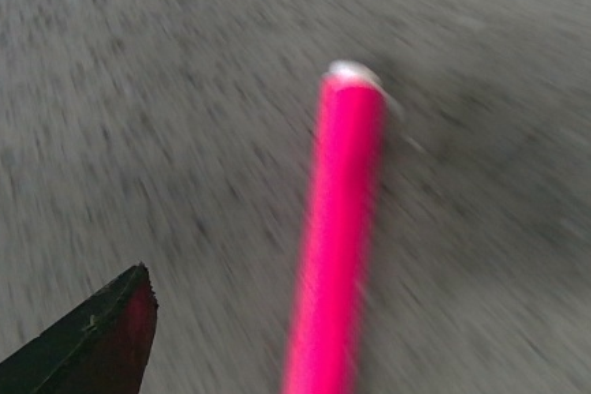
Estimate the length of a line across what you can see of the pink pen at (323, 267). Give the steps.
Actual span ≈ 1.7 cm
Endpoints: (301, 265), (363, 273)
Span in the image = √((363 − 301)² + (273 − 265)²) = 63 px
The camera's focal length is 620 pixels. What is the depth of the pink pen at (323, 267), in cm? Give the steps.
Distance from the camera = focal length × actual span ÷ span in the image = 620 × 1.7 ÷ 63 = 16.7 cm
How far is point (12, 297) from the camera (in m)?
0.171
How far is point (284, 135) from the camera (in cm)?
17.5
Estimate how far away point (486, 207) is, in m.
0.166
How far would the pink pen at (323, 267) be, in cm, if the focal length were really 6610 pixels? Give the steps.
Distance from the camera = focal length × actual span ÷ span in the image = 6610 × 1.7 ÷ 63 = 178.4 cm
